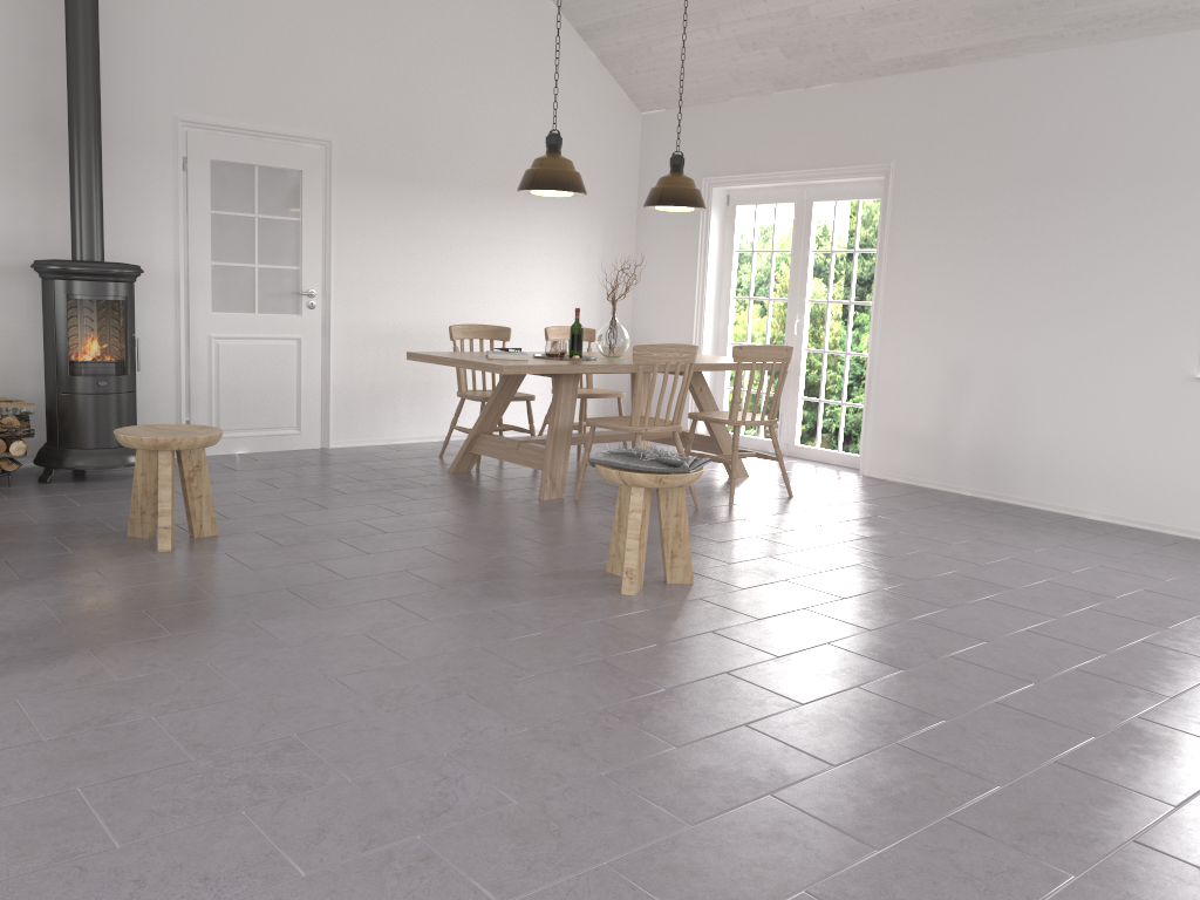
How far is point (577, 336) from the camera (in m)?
6.251
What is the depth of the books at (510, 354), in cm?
601.9
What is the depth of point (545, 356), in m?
6.268
